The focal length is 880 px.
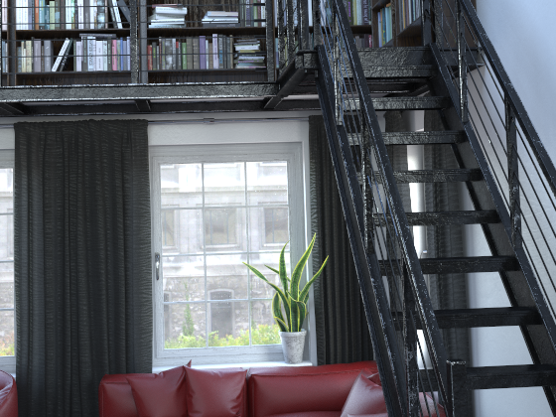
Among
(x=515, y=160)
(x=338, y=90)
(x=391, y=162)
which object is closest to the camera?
(x=515, y=160)

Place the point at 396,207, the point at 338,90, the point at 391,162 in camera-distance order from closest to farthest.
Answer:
the point at 396,207, the point at 338,90, the point at 391,162

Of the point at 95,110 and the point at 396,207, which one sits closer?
the point at 396,207

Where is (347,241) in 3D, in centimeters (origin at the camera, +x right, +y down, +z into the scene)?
(49, 24, 638)

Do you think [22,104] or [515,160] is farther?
[22,104]

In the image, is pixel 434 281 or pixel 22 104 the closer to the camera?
pixel 434 281

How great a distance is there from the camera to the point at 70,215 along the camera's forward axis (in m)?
6.20

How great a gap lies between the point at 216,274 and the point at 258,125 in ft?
3.73

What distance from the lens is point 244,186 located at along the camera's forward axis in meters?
6.55

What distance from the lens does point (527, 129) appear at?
10.4 ft

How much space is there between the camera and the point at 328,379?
6067 mm

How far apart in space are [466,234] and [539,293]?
169cm

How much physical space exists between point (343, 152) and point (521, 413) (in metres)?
1.54

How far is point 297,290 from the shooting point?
6.33 m

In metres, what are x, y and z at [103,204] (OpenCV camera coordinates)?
(-1.23, -0.03, 6.20)

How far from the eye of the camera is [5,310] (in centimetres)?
636

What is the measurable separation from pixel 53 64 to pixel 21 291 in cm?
161

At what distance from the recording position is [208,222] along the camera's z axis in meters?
6.53

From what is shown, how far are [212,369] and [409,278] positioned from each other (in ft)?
11.9

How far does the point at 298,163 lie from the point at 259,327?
1.24 metres

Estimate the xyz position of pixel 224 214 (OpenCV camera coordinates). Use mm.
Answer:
(-394, 46, 6535)

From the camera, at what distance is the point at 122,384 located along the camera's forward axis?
234 inches

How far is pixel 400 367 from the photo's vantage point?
294 cm
